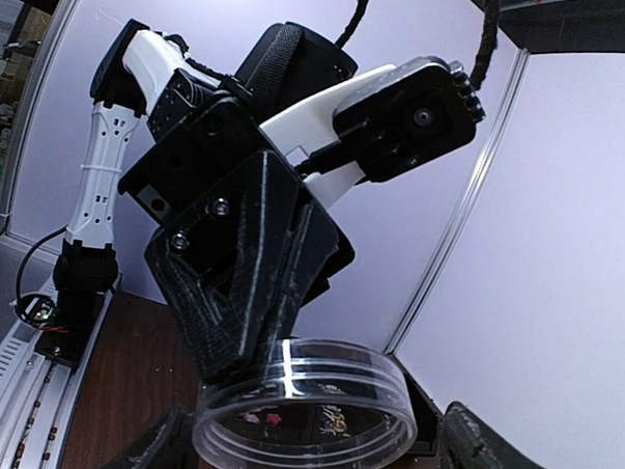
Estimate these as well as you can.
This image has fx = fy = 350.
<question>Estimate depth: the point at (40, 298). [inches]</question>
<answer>approximately 18 in</answer>
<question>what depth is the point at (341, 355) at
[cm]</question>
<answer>approximately 8 cm</answer>
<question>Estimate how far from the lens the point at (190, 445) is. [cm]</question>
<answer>approximately 9 cm</answer>
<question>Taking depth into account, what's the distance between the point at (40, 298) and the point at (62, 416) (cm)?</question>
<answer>approximately 25 cm</answer>
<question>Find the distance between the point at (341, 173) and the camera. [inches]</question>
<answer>approximately 6 in</answer>
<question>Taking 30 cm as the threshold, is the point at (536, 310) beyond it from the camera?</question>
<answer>yes</answer>
